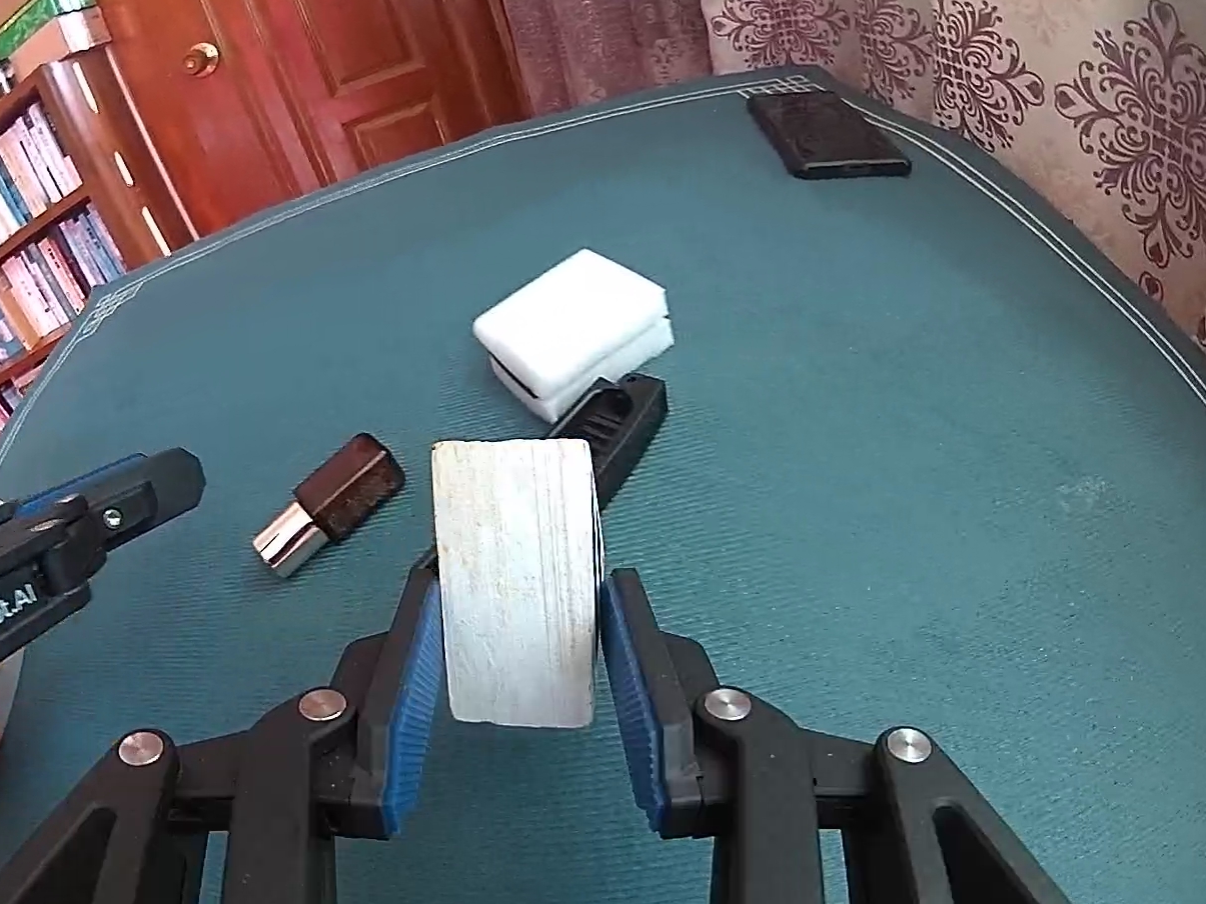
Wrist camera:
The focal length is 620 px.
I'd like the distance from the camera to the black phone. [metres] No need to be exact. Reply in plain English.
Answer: It's 0.33 metres away.
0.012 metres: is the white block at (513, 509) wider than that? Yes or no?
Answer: Yes.
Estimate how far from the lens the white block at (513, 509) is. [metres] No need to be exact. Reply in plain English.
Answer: Around 0.11 metres.
